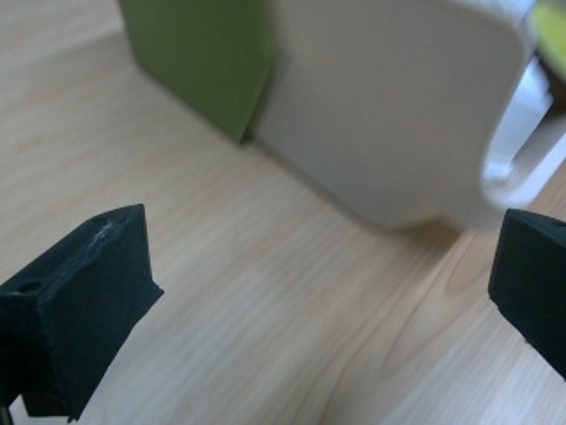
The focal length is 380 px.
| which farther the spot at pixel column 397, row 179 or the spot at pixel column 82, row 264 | the spot at pixel column 397, row 179 |
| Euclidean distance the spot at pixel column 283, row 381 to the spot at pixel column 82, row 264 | 101 mm |
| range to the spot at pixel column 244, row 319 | 160 mm |
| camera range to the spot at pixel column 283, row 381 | 145 mm |
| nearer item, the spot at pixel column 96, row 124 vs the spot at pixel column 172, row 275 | the spot at pixel column 172, row 275 |
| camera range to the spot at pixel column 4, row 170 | 209 mm |
